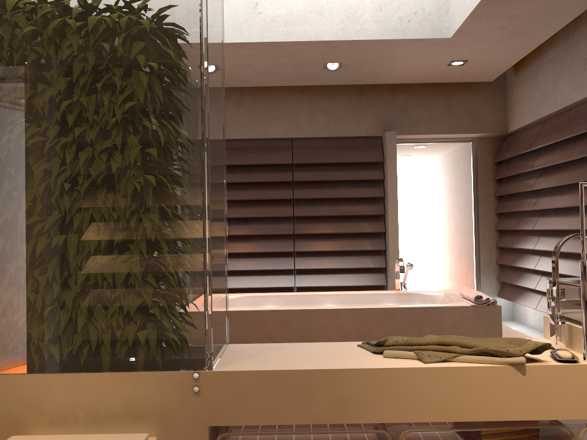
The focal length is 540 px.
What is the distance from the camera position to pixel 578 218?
434 centimetres

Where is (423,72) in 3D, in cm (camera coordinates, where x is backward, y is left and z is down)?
(-521, -127, -144)

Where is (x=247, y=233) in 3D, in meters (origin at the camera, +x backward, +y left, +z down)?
(-5.75, 0.49, 0.14)

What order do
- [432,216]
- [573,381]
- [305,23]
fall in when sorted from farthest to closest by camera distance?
[432,216], [305,23], [573,381]

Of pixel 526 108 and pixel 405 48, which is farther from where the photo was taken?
pixel 526 108

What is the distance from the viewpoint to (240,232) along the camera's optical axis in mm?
5759

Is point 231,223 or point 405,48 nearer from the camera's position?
point 405,48

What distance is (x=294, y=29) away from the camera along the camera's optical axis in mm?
4282

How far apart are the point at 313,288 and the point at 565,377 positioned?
4.39 meters

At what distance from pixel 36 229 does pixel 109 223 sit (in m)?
0.20

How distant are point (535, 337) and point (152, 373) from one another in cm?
455

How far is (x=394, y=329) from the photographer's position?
3.33m

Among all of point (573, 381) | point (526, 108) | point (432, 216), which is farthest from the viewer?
point (432, 216)

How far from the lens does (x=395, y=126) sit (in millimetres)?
5840

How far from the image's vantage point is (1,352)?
1482 mm

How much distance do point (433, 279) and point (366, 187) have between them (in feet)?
4.35

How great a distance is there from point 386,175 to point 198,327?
444 cm

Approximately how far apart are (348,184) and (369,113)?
81 centimetres

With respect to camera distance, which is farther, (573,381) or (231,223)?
(231,223)

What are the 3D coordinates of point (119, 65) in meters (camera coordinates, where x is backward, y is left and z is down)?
(-1.49, 0.48, -0.43)

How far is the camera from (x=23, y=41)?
1498 mm

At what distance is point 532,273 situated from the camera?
5278 millimetres

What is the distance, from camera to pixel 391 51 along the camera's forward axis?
4566 mm
